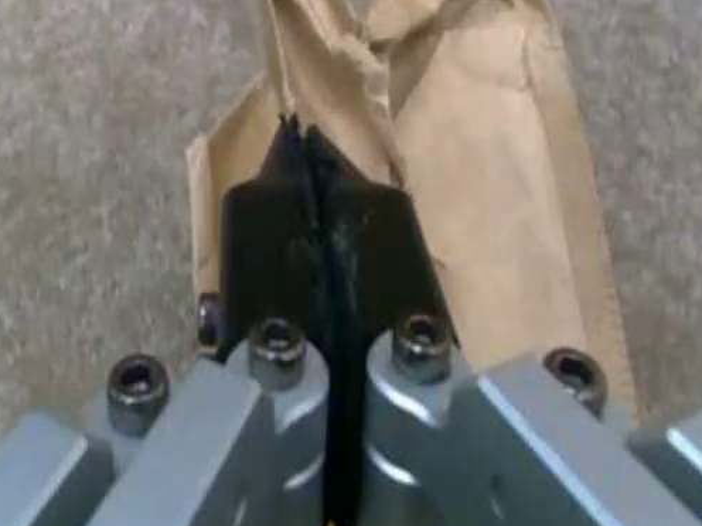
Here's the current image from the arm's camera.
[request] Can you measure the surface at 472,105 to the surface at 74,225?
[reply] ~0.112 m
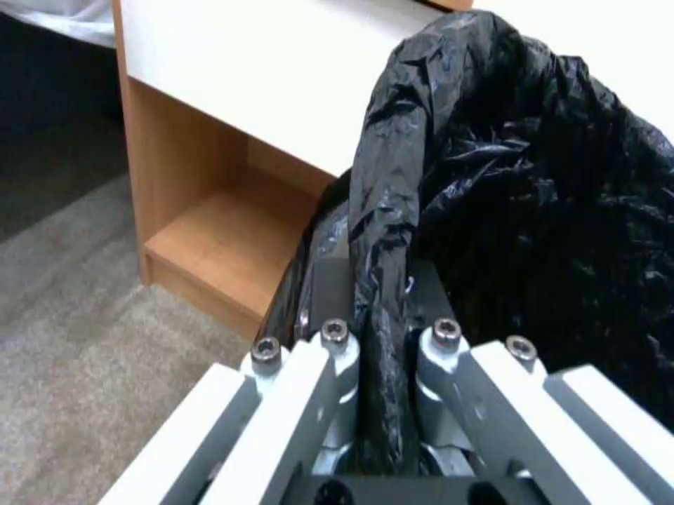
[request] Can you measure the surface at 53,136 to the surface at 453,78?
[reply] ~0.980 m
